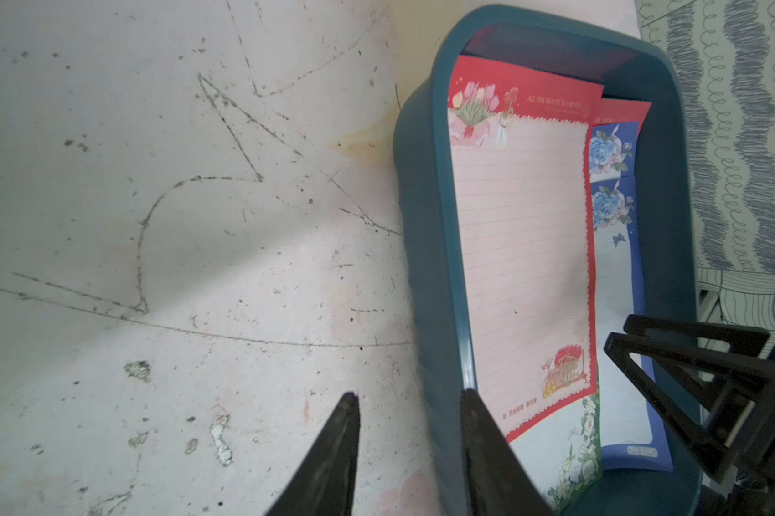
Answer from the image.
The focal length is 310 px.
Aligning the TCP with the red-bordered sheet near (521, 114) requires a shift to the right.
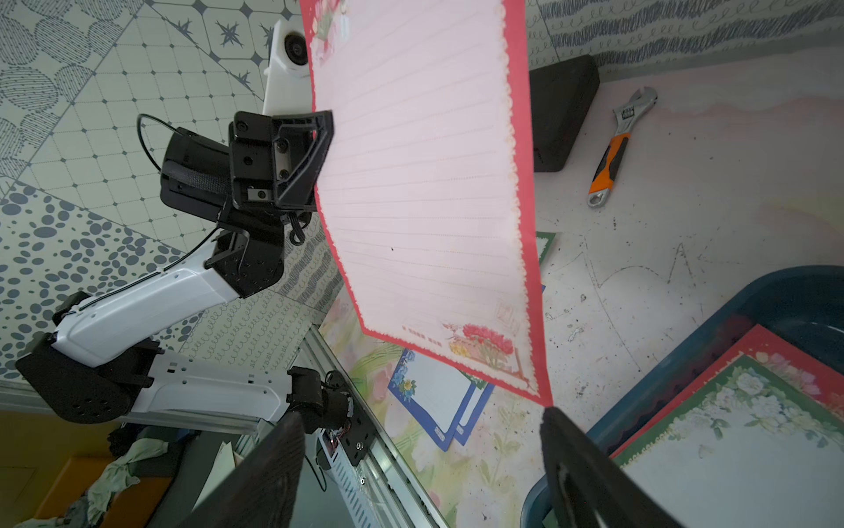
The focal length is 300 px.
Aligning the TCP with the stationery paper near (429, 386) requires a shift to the right.
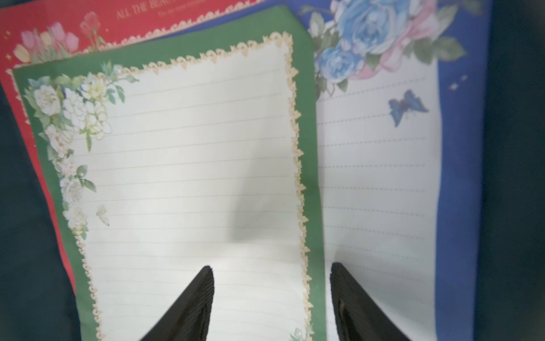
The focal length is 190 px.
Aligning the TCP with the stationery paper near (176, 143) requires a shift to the left.
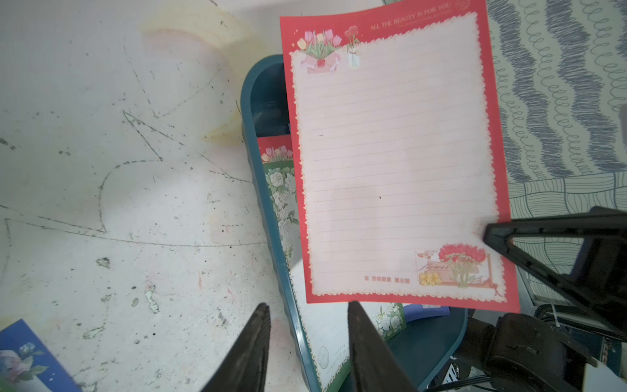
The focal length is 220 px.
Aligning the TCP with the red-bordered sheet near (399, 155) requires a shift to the right.
